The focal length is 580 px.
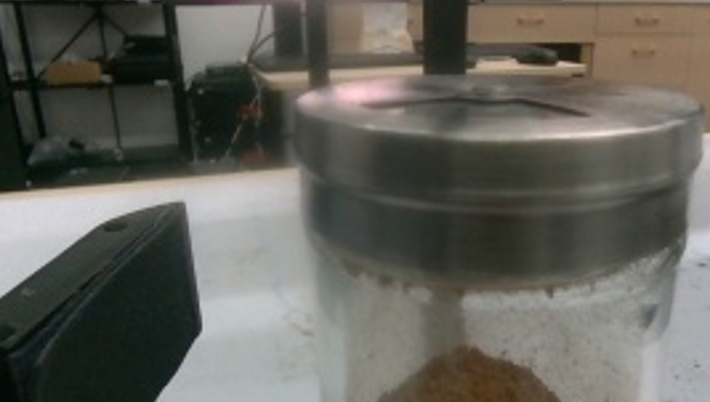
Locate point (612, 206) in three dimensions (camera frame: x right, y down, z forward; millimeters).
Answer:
(24, 1, 51)

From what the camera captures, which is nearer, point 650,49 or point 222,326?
point 222,326

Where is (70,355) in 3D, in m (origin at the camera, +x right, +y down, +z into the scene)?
(-0.030, 0.017, 0.066)

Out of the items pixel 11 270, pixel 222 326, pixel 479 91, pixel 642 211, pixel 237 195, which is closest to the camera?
pixel 642 211

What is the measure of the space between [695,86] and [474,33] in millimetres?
1193

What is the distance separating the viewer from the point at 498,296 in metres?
0.06

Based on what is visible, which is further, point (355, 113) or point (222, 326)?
point (222, 326)

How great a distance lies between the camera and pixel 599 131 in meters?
0.05

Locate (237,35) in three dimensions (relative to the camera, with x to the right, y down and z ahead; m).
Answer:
(-0.575, -0.825, 2.934)

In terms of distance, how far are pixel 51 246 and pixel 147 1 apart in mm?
2551

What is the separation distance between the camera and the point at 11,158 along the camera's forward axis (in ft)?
6.97

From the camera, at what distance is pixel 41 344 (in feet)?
0.20

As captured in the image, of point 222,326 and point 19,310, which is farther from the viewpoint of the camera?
point 222,326

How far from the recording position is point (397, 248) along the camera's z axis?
0.183ft

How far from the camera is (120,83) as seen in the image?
2.72 meters

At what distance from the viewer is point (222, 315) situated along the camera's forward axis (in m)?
0.23

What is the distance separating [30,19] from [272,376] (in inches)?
122.02

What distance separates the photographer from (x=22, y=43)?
2.76 m

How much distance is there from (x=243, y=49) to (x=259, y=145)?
57.7 centimetres

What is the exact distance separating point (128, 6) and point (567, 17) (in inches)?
80.91

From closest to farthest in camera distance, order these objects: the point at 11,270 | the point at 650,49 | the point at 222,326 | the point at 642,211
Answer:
the point at 642,211 < the point at 222,326 < the point at 11,270 < the point at 650,49

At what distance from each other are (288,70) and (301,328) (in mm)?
1165

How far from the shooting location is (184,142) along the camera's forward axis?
280.9 centimetres
